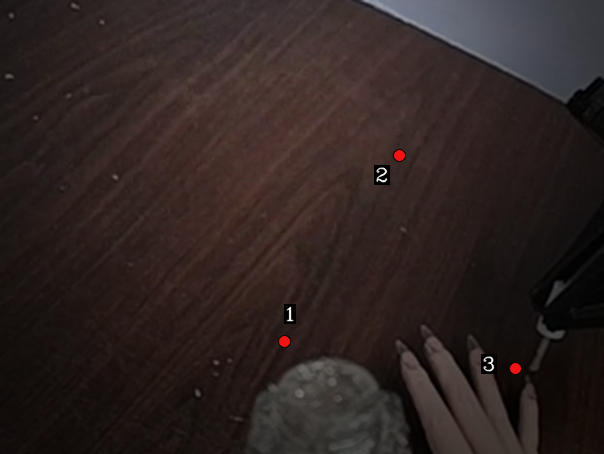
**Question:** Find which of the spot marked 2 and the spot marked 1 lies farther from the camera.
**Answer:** The spot marked 2

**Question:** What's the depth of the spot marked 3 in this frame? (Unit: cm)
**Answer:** 39.8 cm

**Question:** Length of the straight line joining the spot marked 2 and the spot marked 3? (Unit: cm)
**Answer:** 19.1 cm

